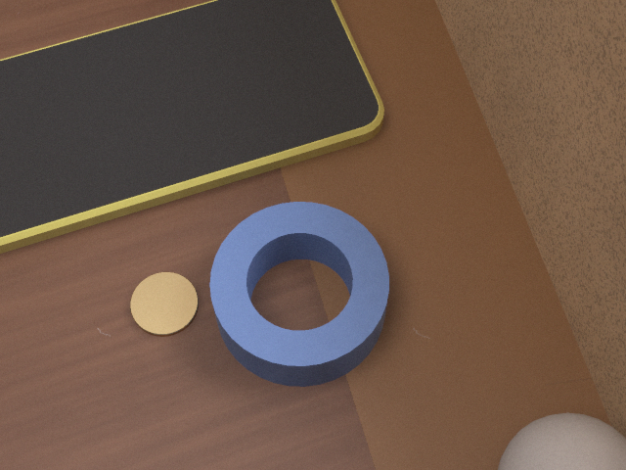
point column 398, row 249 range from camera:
0.323 meters
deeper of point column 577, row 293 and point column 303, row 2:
point column 303, row 2
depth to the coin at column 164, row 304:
0.313 meters
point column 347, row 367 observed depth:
0.299 meters
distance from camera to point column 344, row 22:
0.356 meters
